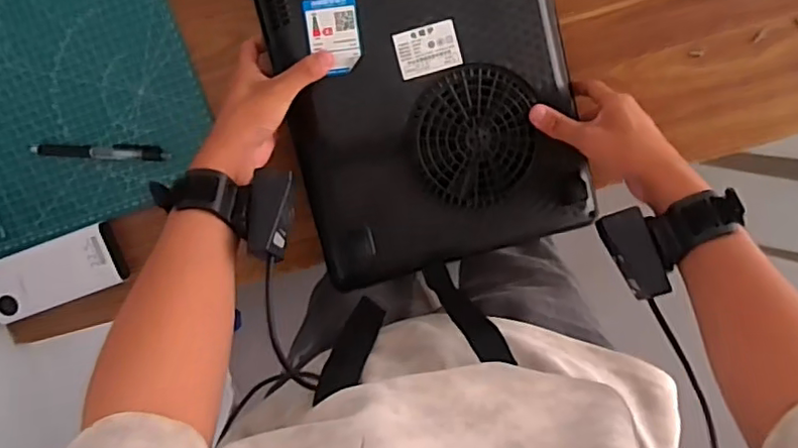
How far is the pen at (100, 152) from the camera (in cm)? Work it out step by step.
Edge pixels: (33, 151), (167, 153)
True size across the line of sight ≈ 13.9 cm
Size in the image = sqrt((167 - 33)^2 + (153 - 151)^2) = 134 px
Focal length ≈ 600 px
Distance from the camera = focal length * true size / size in the image = 600 * 13.9 / 134 = 62.2 cm
